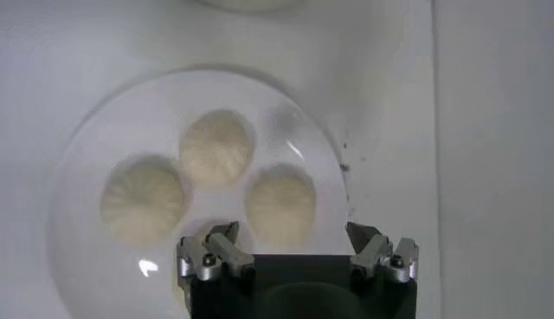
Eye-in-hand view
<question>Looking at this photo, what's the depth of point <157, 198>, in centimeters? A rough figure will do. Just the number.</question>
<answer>31</answer>
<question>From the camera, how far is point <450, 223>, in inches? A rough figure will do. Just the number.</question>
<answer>15</answer>
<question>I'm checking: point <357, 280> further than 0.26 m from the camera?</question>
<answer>no</answer>
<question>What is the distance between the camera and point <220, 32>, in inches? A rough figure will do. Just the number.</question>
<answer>14</answer>
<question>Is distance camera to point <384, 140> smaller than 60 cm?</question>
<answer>yes</answer>
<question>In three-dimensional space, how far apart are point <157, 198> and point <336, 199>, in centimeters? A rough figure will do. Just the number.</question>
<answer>20</answer>
